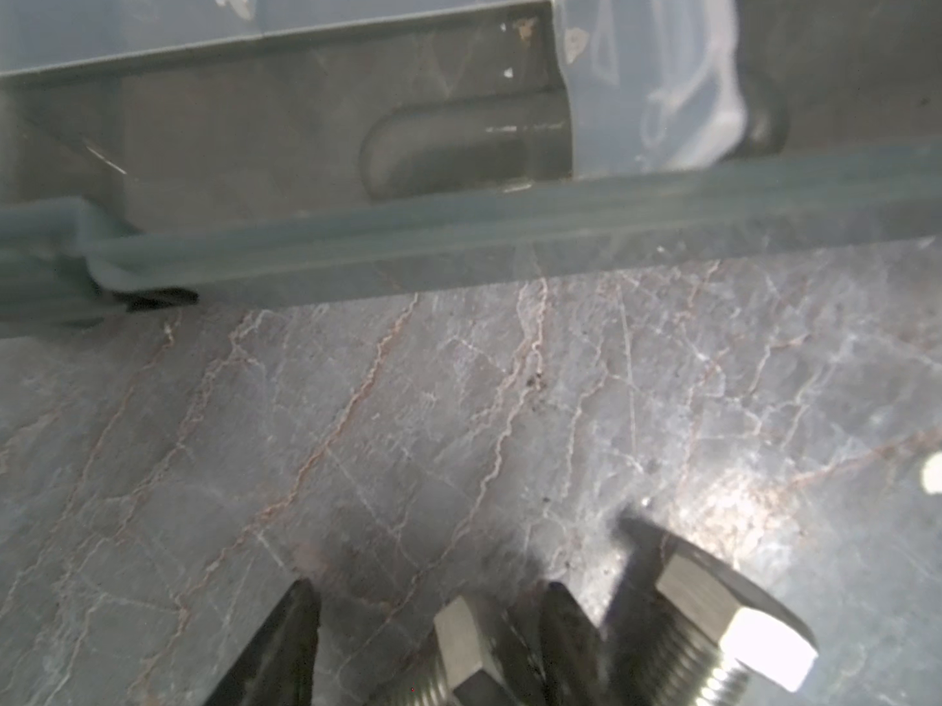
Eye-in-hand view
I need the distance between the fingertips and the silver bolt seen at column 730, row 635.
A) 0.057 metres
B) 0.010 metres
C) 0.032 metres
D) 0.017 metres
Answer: A)
